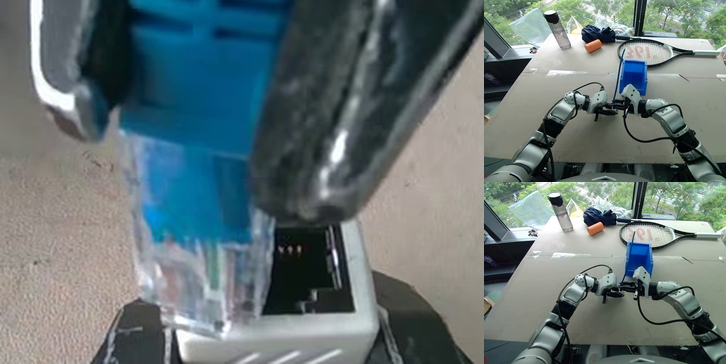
How much distance separates the camera from the surface at (x=293, y=294)?
[A] 8 cm [B] 4 cm [C] 25 cm [D] 14 cm
[A] 8 cm
Estimate how far from the lens the surface at (x=27, y=270) is.
[A] 23 cm [B] 10 cm [C] 2 cm [D] 5 cm
[B] 10 cm
Please tell me the depth of the surface at (x=126, y=109) as seen from the camera.
[A] 8 cm [B] 6 cm
[B] 6 cm
Note to self: check how much farther the surface at (x=453, y=199) is from the camera than the surface at (x=375, y=305).
[A] 1 cm [B] 5 cm [C] 2 cm [D] 3 cm
[B] 5 cm
Depth of the surface at (x=439, y=243) from the viewer?
[A] 12 cm [B] 20 cm
[A] 12 cm
Could you check if the surface at (x=34, y=218) is closer to the camera than 20 cm?
[A] Yes [B] No
[A] Yes
Based on this photo, what's the distance between the surface at (x=453, y=199) and the surface at (x=34, y=218)?
[A] 16 cm [B] 7 cm [C] 35 cm [D] 3 cm
[B] 7 cm
